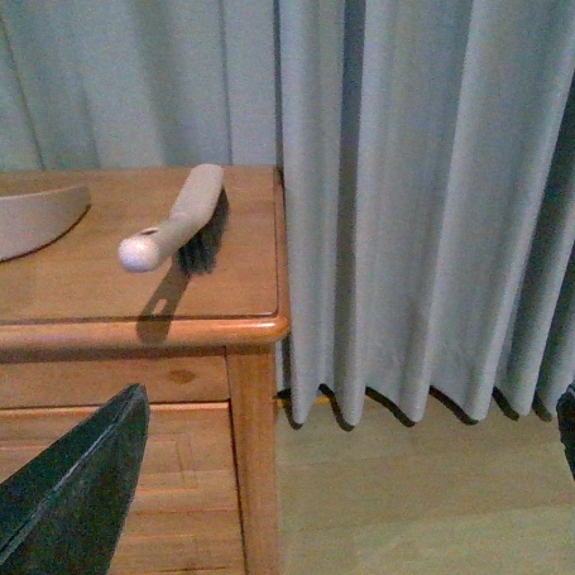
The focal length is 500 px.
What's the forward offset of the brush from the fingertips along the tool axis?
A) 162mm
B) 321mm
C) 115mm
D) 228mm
B) 321mm
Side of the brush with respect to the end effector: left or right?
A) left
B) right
A) left
